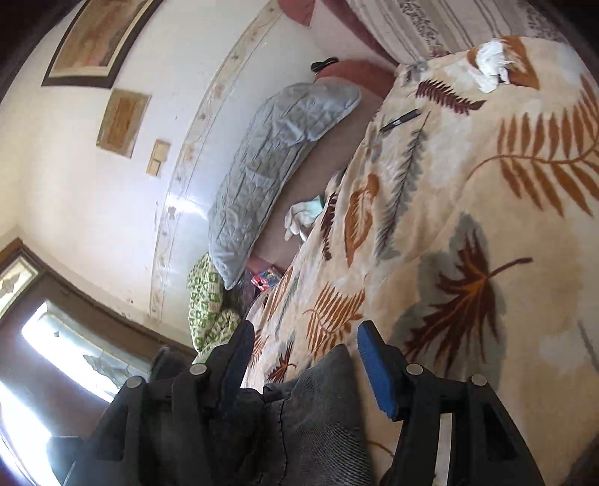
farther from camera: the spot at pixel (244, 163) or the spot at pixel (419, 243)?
spot at pixel (244, 163)
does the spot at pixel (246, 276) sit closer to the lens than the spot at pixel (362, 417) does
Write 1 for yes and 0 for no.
0
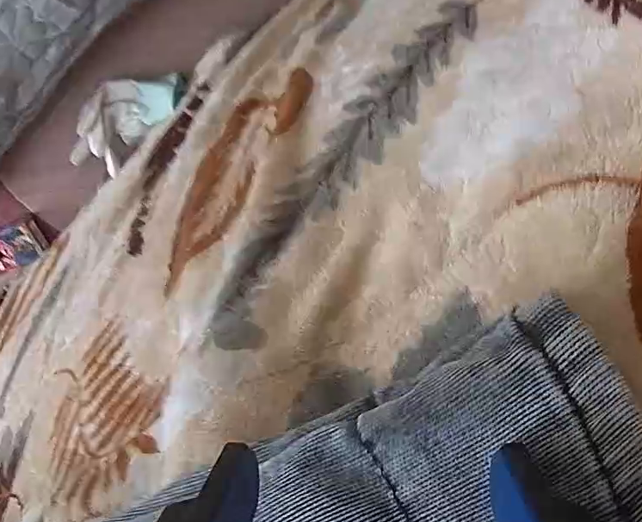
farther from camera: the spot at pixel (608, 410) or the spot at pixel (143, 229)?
spot at pixel (143, 229)
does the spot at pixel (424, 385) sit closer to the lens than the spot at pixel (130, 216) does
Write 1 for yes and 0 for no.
1
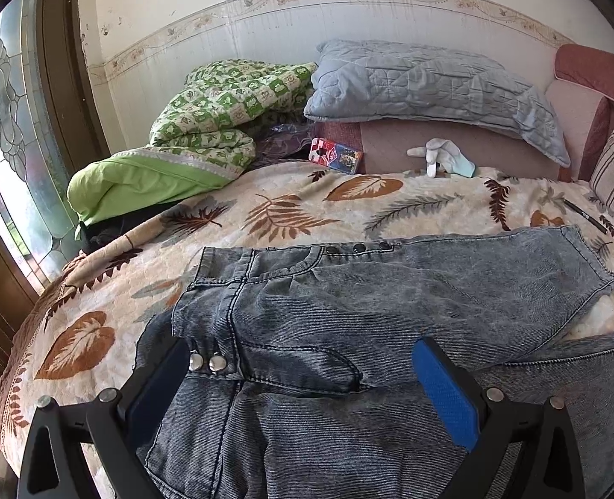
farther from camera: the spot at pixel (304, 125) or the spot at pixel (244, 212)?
spot at pixel (304, 125)
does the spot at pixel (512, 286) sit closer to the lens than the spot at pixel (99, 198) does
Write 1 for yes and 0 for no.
1
